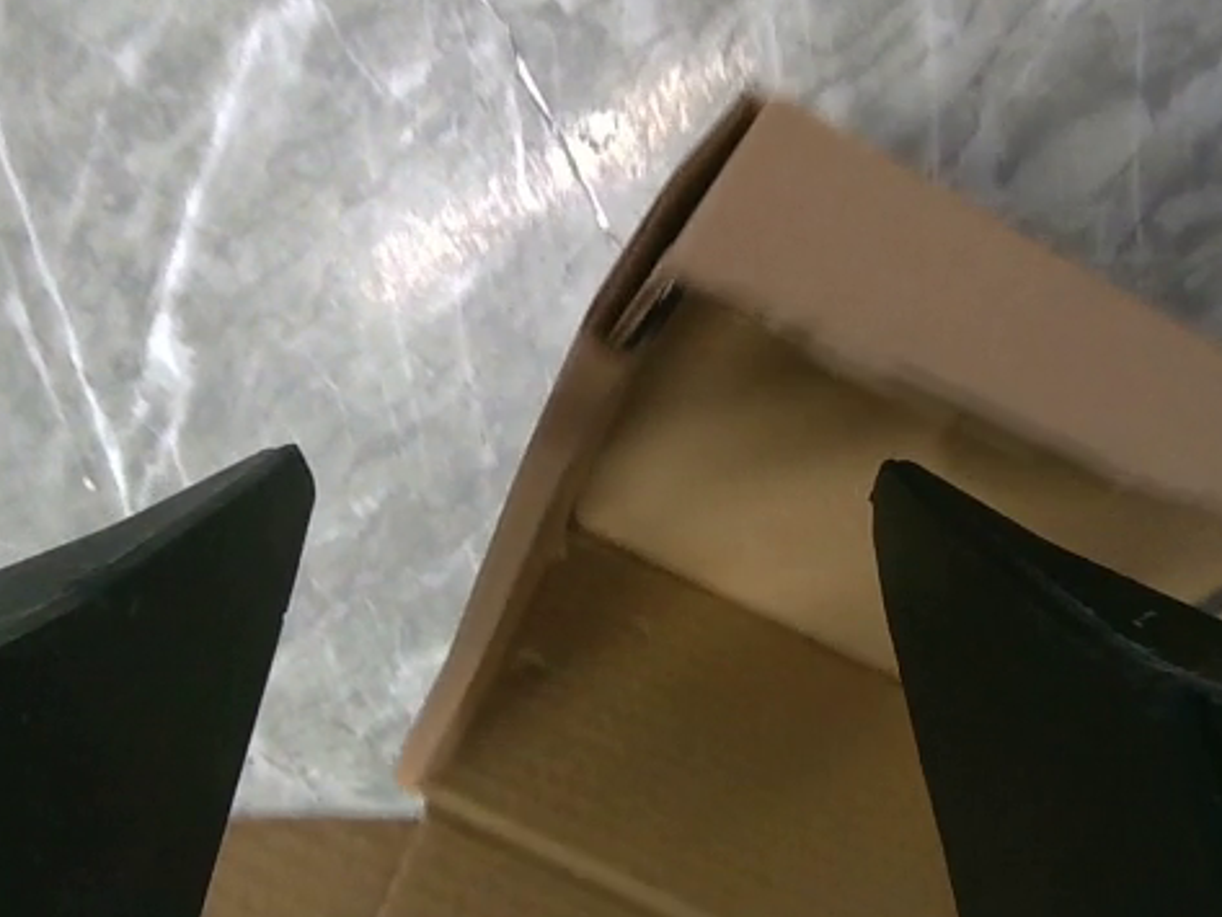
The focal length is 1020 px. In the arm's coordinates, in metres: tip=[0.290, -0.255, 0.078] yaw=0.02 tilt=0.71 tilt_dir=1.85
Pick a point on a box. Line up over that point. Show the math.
Box: at (662, 763)
Spot straight below the gripper: (651, 404)
Error right in the picture ≈ 0.009 m
Error up in the picture ≈ -0.057 m
Picture right, in the arm's axes = (cos(yaw), sin(yaw)) = (cos(0.02), sin(0.02)) = (1.000, 0.020)
Picture up, in the arm's axes = (-sin(yaw), cos(yaw)) = (-0.020, 1.000)
Move = error right * picture right + error up * picture up = 0.009 * (1.000, 0.020) + (-0.057) * (-0.020, 1.000) = (0.010, -0.057) m
New position = tip + move = (0.290, -0.255) + (0.010, -0.057) = (0.300, -0.312) m
Distance to move = sqrt(0.010^2 + (-0.057)^2) = 0.058 m
Lined up before moving (within 0.02 m)? 0.058 >= 0.02, so no
